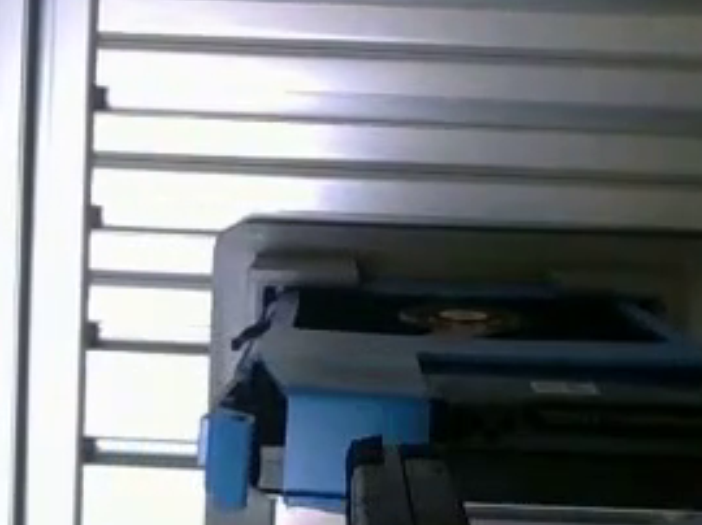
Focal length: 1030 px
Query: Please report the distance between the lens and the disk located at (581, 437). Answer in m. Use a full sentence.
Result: The distance between the lens and the disk located at (581, 437) is 0.197 meters.
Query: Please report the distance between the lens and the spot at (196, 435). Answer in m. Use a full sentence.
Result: The distance between the lens and the spot at (196, 435) is 0.348 meters.
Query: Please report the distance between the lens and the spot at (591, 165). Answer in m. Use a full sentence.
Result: The distance between the lens and the spot at (591, 165) is 0.342 meters.
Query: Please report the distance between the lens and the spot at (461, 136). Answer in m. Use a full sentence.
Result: The distance between the lens and the spot at (461, 136) is 0.341 meters.
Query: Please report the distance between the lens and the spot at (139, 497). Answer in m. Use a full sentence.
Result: The distance between the lens and the spot at (139, 497) is 0.352 meters.
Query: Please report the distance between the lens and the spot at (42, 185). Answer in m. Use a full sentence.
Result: The distance between the lens and the spot at (42, 185) is 0.343 meters.
